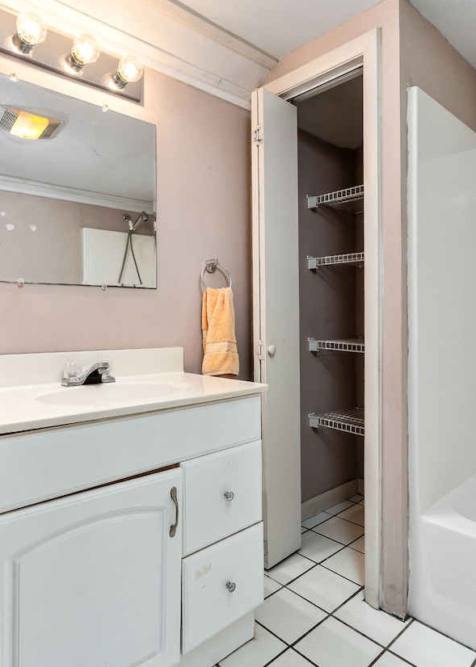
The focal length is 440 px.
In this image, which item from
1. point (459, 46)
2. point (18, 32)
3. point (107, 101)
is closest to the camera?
point (18, 32)

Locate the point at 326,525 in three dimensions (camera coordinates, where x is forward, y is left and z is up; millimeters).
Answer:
(2290, -463, -1008)

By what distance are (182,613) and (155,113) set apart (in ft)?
5.64

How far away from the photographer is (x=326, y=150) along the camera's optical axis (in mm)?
2505

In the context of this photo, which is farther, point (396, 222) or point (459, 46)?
point (459, 46)

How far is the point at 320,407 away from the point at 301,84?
1598 mm

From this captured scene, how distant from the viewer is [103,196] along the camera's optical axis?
62.6 inches

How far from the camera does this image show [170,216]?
1773mm

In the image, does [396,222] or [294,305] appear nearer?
[396,222]

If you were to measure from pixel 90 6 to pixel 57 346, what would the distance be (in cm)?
114

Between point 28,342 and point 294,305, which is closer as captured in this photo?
point 28,342

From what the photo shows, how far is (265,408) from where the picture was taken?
1.87 metres

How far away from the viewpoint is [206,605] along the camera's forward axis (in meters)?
1.27

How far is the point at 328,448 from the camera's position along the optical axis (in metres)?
2.53

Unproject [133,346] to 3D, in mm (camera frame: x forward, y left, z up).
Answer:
(1672, 394, -48)

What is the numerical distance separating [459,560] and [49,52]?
84.4 inches

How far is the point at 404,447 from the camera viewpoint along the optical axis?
157cm

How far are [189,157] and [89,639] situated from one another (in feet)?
5.45

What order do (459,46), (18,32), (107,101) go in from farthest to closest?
(459,46) → (107,101) → (18,32)

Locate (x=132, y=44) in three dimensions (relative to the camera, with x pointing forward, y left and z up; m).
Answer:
(1.62, 0.39, 1.05)

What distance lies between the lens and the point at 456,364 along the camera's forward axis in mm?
1832

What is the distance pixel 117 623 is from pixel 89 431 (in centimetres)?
49

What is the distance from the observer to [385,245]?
1.59m
